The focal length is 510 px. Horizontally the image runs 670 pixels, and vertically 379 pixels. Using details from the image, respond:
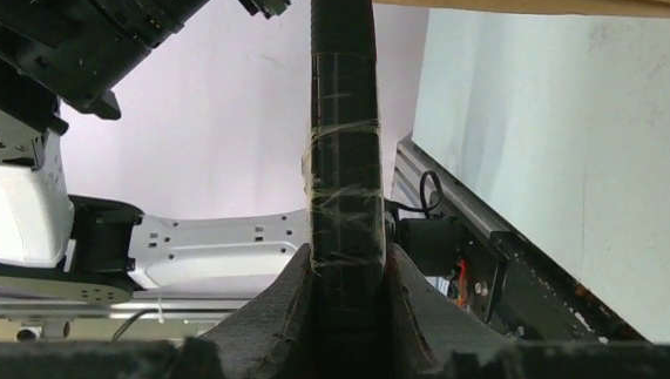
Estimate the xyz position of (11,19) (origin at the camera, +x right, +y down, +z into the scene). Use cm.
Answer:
(-15.0, -7.9, 23.7)

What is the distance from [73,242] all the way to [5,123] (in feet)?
0.756

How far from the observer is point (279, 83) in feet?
2.540

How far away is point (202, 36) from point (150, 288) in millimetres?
395

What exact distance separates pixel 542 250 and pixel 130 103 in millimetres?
610

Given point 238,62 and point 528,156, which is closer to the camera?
point 528,156

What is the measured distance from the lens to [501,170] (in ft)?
1.535

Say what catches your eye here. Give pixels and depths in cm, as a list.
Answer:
- black tape-wrapped rod (342, 87): 11.8 cm

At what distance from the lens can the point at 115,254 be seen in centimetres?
49.0

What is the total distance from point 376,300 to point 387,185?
2.446 feet

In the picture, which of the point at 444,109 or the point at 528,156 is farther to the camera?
the point at 444,109

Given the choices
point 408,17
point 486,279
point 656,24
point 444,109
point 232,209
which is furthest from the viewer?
point 232,209

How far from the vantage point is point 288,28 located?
2.462ft

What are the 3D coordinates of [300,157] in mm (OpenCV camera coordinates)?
(-54, -51, 819)

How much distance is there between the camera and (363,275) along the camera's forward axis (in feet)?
0.366

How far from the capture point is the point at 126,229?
0.504 metres

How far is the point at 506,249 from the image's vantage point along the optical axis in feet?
1.458

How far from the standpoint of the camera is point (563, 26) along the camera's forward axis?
376 mm
